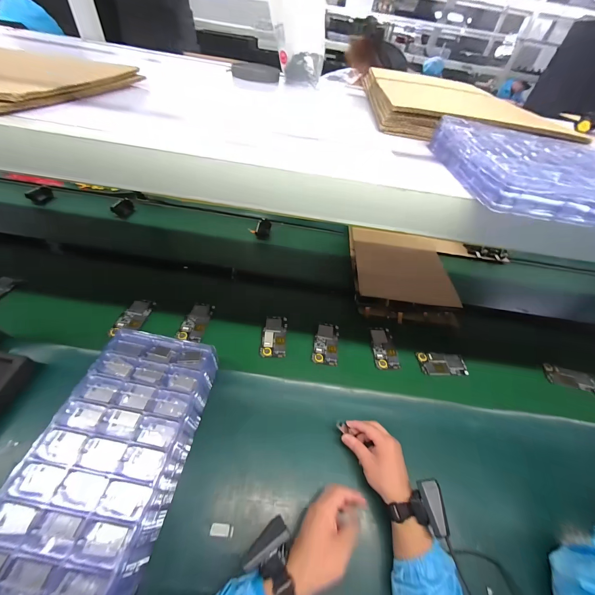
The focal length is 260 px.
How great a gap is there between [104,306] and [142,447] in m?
0.710

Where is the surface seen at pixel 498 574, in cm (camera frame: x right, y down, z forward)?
(33.0, 45.7, 42.8)

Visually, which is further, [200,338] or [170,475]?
[200,338]

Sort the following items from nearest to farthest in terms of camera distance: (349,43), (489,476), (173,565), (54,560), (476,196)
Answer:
1. (476,196)
2. (54,560)
3. (173,565)
4. (489,476)
5. (349,43)

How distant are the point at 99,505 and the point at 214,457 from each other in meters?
0.171

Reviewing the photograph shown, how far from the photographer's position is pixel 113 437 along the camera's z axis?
1.411 feet

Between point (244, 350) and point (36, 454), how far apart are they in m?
0.378

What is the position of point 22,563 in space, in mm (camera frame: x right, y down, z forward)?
(-350, 337, 330)

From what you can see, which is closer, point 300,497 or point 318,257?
point 300,497

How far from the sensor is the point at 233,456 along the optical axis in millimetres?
489

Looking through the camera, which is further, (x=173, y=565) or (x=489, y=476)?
(x=489, y=476)

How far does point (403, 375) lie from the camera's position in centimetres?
88.7

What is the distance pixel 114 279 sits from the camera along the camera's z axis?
3.128 feet

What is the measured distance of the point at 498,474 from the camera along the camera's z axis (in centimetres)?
51.0

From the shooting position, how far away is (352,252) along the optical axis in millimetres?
935

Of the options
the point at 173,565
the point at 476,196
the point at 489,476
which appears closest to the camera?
the point at 476,196

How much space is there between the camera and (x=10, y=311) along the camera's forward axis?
26.08 inches

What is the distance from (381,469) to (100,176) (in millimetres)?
649

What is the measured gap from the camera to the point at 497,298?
1107mm

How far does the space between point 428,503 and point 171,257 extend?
1.203 metres

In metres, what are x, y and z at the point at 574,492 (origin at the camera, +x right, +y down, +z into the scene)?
(0.552, 0.389, 0.518)

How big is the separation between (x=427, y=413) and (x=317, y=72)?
81.3 centimetres

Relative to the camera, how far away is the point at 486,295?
1.116m
